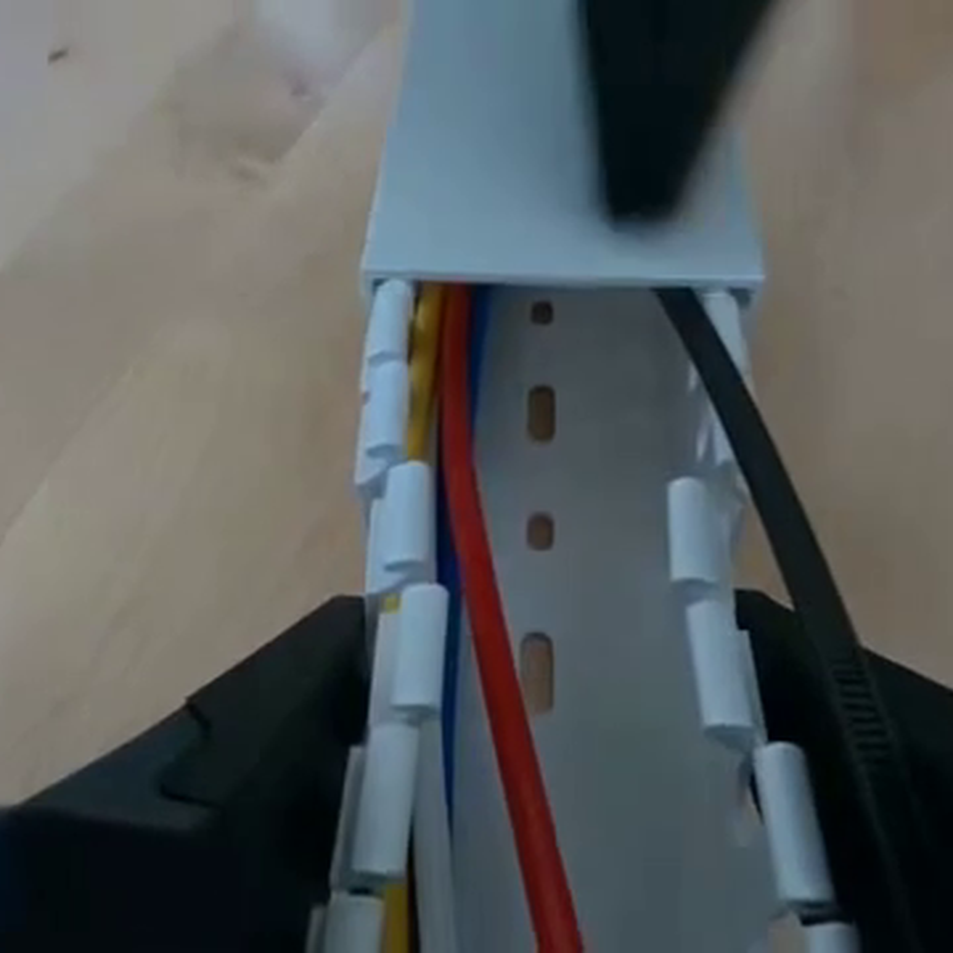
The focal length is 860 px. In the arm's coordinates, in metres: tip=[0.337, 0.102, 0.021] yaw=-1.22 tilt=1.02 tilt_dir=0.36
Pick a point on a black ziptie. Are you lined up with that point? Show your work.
Black ziptie: at (824, 612)
Spot straight below the gripper: (550, 688)
Error right in the picture ≈ 0.025 m
Error up in the picture ≈ -0.010 m (measured in the arm's xy plane; from this camera angle, the point appears above the landing spot)
Picture right, in the arm's axes = (cos(yaw), sin(yaw)) = (cos(-1.22), sin(-1.22)) = (0.344, -0.939)
Picture up, in the arm's axes = (-sin(yaw), cos(yaw)) = (0.939, 0.344)
Move = error right · picture right + error up · picture up = 0.025 · (0.344, -0.939) + (-0.010) · (0.939, 0.344) = (-0.001, -0.027) m
Goal = tip + move = (0.337, 0.102) + (-0.001, -0.027) = (0.336, 0.075) m
Distance to move = √((-0.001)² + (-0.027)²) = 0.027 m
Lined up (within 0.02 m)? 0.027 ≥ 0.02, so no
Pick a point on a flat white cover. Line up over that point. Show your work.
Flat white cover: at (536, 160)
Spot straight below the gripper: (550, 688)
Error right in the picture ≈ -0.002 m
Error up in the picture ≈ 0.064 m
Picture right, in the arm's axes = (cos(yaw), sin(yaw)) = (cos(-1.22), sin(-1.22)) = (0.344, -0.939)
Picture up, in the arm's axes = (-sin(yaw), cos(yaw)) = (0.939, 0.344)
Move = error right · picture right + error up · picture up = -0.002 · (0.344, -0.939) + 0.064 · (0.939, 0.344) = (0.059, 0.024) m
Goal = tip + move = (0.337, 0.102) + (0.059, 0.024) = (0.396, 0.126) m
Distance to move = √(0.059² + 0.024²) = 0.064 m
Lined up already (within 0.02 m)? 0.064 ≥ 0.02, so no
